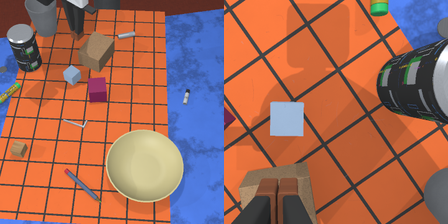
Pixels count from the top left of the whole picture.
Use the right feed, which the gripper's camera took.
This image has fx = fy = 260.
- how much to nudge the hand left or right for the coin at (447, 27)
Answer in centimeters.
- Best guess: 17.4 centimeters right.
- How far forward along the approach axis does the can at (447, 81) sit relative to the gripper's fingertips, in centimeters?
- Still 1.2 centimeters.
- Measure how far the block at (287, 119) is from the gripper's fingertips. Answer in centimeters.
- approx 10.8 centimeters
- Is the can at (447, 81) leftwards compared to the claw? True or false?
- False
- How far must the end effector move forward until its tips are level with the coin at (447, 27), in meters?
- Looks like 0.133 meters.
